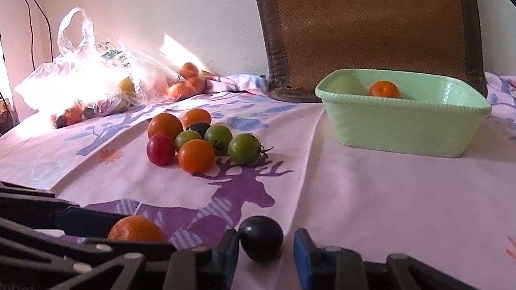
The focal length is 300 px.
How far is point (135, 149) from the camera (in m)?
0.329
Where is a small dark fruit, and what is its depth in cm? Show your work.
Position in the image: (261, 238)
Edge pixels: (255, 215), (268, 262)
Size in pixels = √((268 − 255)² + (262 − 215)²) = 49 px
Physical size ≈ 2.6 cm
Distance = focal length × physical size / size in pixels = 300 × 2.6 / 49 = 15.9 cm
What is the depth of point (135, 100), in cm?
49.9
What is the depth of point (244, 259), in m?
0.162
